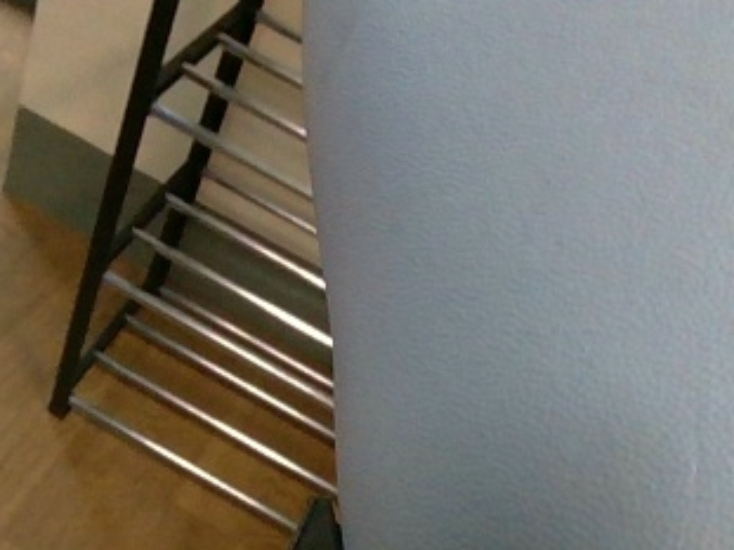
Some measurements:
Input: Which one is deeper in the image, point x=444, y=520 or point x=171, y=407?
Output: point x=171, y=407
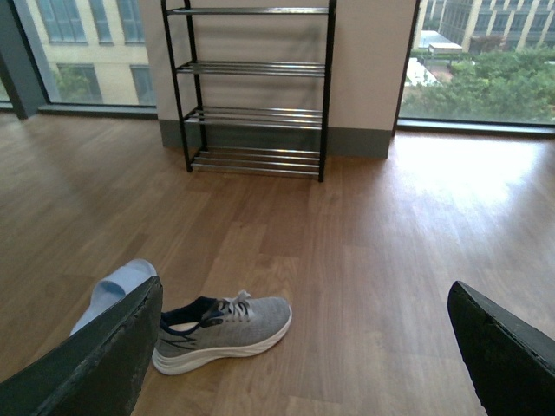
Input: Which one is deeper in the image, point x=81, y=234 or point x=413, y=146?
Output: point x=413, y=146
